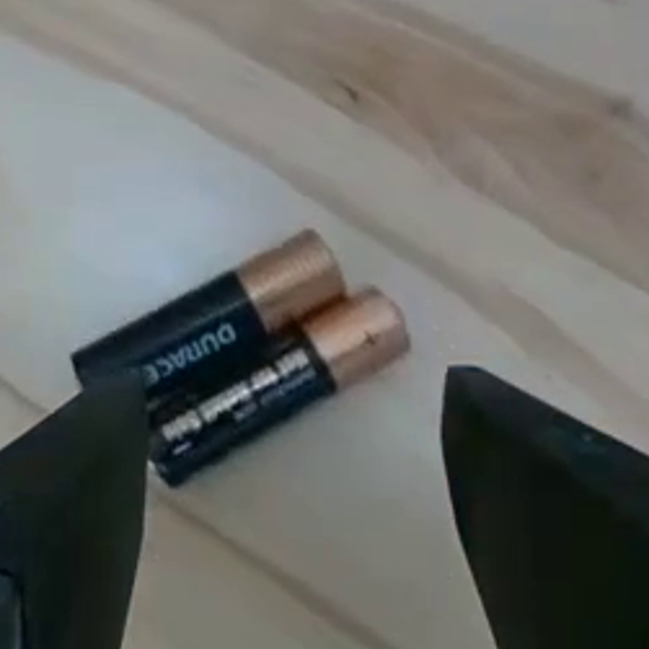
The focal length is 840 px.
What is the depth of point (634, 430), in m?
0.147
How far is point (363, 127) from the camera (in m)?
0.161
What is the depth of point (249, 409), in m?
0.140
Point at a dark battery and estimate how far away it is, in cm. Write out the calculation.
Position in the image: (202, 337)
Endpoints: (191, 289), (236, 374)
Size in the image = √((236 - 191)² + (374 - 289)²) = 96 px
Actual size ≈ 1.6 cm
Depth = focal length · actual size / size in the image = 840 · 1.6 / 96 = 14.0 cm
